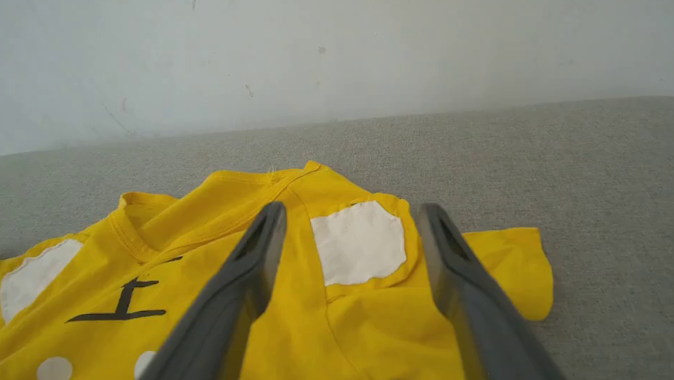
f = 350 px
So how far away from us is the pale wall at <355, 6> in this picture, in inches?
Roughly 16.2 inches.
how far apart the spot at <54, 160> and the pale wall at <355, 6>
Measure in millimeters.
About 437 millimeters.
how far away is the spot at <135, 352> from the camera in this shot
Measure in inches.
Roughly 8.0 inches.
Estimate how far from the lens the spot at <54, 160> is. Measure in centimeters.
I'd say 46.4 centimeters.
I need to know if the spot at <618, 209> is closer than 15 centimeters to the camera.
no
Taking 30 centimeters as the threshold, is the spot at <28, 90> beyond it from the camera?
yes
